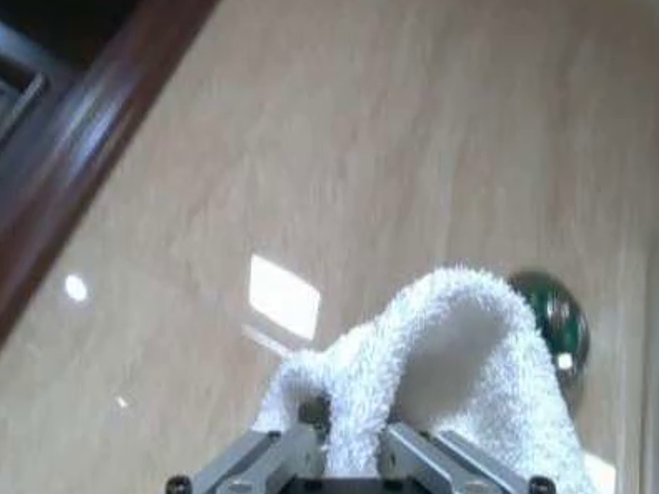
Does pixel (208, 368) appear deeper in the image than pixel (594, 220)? No.
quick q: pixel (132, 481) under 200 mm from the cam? No.
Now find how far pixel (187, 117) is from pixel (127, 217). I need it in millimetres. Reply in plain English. The straight-line distance between pixel (127, 217) and pixel (187, 117) is 96 mm.
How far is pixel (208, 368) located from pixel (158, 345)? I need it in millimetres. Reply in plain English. Pixel (208, 368) and pixel (158, 345) are 41 mm apart.
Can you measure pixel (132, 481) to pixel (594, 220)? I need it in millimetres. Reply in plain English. Taking depth into account, pixel (132, 481) and pixel (594, 220) are 451 mm apart.
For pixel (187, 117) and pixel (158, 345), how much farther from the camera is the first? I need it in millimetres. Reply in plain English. Pixel (187, 117) is farther from the camera than pixel (158, 345) by 92 mm.
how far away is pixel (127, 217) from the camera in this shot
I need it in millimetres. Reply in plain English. The camera sees pixel (127, 217) at a depth of 448 mm.
